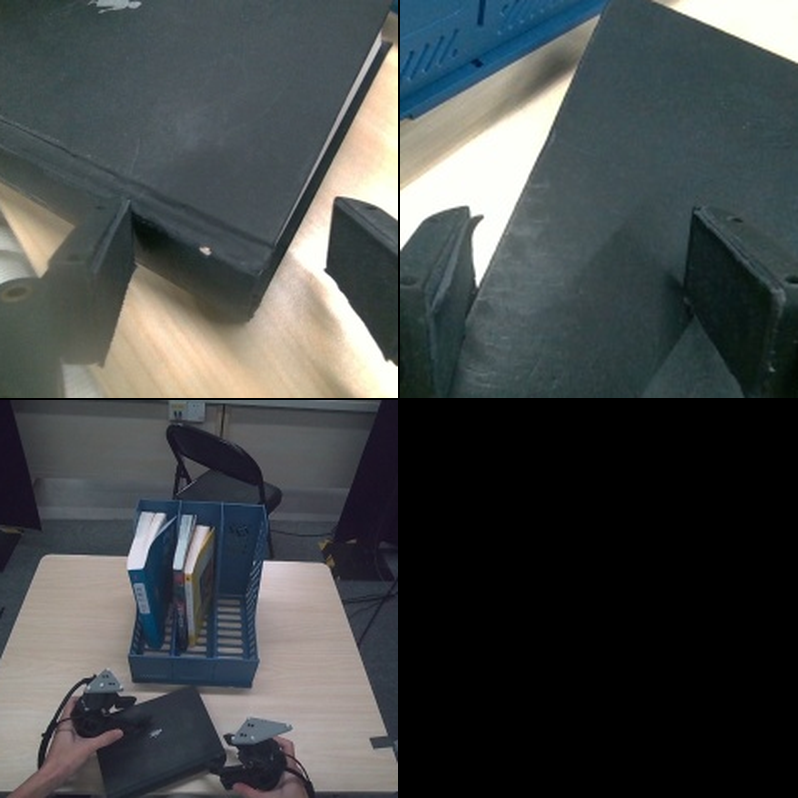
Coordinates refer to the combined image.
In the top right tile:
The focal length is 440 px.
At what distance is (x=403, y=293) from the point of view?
2.43 inches

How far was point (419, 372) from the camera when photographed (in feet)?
0.210

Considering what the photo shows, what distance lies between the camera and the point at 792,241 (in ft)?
0.391

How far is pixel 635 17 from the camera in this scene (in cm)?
16.4

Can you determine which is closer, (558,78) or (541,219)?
(541,219)

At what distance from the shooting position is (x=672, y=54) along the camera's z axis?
15.7 cm

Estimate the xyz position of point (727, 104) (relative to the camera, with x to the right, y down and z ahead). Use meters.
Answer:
(0.040, -0.030, 0.149)

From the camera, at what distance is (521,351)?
0.081 m

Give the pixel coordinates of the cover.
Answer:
(719, 141)

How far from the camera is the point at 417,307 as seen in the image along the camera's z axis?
0.204 feet

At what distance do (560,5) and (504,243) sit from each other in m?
0.143

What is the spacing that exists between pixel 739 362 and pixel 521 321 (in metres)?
0.039

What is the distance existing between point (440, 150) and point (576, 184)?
0.239 ft

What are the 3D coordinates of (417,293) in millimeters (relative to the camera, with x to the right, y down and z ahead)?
(-27, 14, 62)

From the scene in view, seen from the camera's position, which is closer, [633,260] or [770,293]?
[770,293]

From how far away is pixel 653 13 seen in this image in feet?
0.554

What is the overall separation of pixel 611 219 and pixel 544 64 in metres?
0.113

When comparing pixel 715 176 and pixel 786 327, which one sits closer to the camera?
pixel 786 327
